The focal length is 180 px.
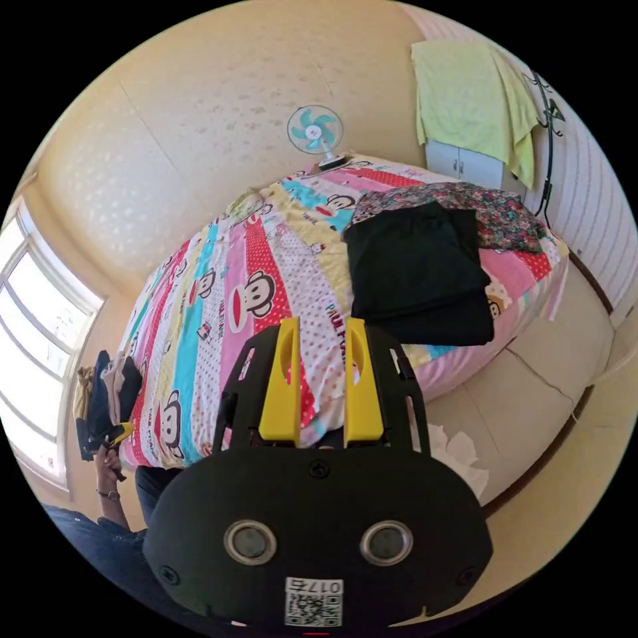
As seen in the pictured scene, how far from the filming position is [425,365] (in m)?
0.338

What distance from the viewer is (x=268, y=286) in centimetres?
64.8

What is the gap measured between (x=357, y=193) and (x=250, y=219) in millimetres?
772

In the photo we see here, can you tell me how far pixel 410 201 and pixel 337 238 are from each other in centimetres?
31.4

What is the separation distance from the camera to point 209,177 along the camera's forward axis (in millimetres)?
1262

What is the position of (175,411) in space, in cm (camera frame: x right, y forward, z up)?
(-48.7, 48.5, -29.5)

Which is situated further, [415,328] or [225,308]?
[225,308]

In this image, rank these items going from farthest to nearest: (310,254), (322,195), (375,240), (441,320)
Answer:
(322,195), (310,254), (375,240), (441,320)

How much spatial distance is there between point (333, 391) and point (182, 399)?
52.8 cm

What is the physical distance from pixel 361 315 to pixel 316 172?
1.602m

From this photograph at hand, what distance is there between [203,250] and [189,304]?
2.044 ft

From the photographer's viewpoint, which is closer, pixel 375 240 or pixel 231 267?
pixel 375 240

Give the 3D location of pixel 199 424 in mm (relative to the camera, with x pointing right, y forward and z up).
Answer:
(-349, 433, -289)

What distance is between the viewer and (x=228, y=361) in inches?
20.74

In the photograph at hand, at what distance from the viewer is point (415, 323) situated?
1.063ft

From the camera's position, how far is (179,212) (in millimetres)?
1373

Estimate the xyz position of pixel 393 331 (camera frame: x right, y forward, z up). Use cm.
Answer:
(14.5, 33.9, -1.1)

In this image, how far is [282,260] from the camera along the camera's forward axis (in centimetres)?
70.1

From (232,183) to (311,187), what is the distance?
92.9cm

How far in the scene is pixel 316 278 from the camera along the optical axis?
0.577 meters

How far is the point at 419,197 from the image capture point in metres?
0.537

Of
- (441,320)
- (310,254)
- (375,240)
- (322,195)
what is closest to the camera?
(441,320)
